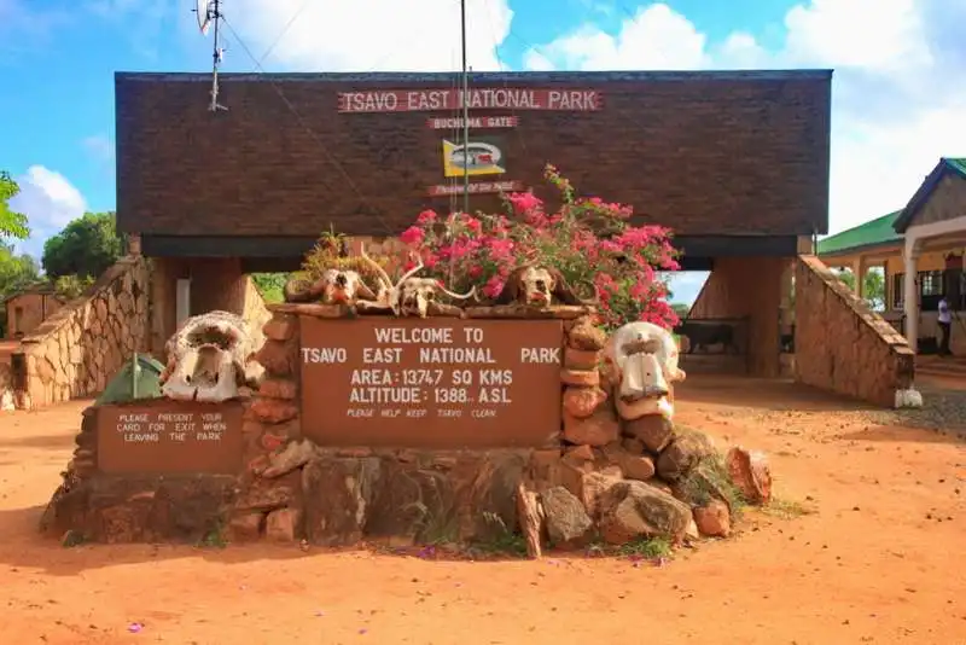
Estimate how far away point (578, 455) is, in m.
6.707
